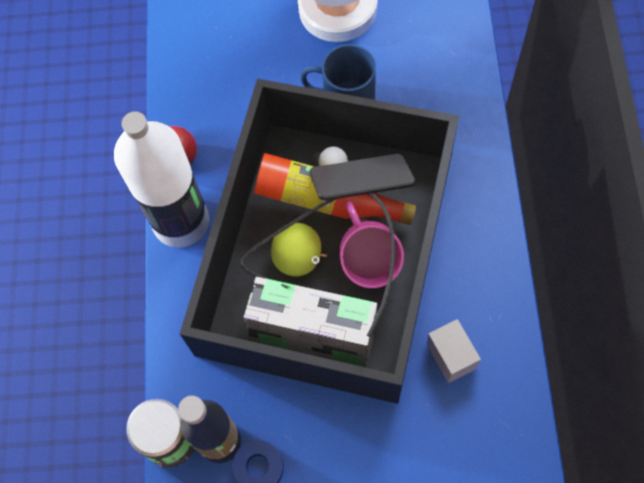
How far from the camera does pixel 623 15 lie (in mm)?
2337

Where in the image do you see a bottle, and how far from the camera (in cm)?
(304, 192), 132.4 cm

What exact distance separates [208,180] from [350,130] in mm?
233

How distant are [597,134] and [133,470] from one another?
1189mm

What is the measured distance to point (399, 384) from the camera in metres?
1.195

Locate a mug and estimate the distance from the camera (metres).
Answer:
(368, 252), 1.346 metres

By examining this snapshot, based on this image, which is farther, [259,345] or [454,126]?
[454,126]

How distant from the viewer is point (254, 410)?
1.311 meters

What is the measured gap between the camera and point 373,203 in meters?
1.339

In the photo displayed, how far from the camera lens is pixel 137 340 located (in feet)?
6.834

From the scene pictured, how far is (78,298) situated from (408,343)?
113.1cm

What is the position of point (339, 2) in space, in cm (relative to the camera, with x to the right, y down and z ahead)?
(2.7, -37.0, 144.3)

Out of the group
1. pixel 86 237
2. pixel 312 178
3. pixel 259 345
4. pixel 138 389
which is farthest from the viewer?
pixel 86 237

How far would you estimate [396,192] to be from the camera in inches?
55.95

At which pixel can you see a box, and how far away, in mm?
[310, 322], 1246 mm

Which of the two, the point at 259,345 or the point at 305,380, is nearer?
the point at 259,345

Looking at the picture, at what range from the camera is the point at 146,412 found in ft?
3.955

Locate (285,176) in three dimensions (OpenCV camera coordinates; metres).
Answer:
(-0.052, -0.092, 1.321)

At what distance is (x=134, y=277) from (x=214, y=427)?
1053 mm

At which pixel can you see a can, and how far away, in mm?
(158, 434), 1194 mm

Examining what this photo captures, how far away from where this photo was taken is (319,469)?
127.8 centimetres
